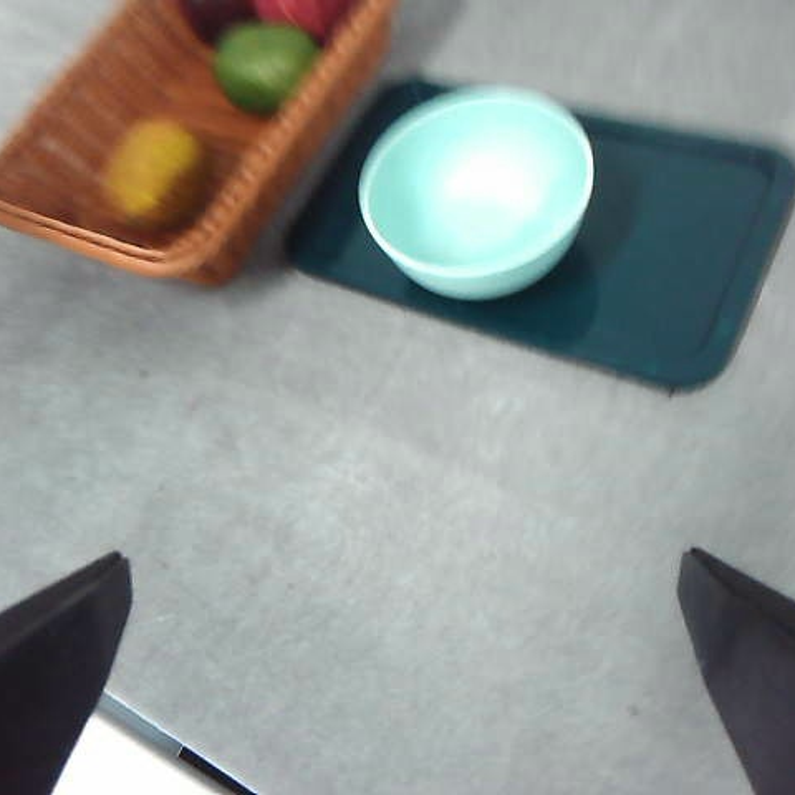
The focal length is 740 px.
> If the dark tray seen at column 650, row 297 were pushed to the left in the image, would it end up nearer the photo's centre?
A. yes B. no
A
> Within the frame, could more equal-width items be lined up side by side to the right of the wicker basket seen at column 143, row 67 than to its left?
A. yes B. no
A
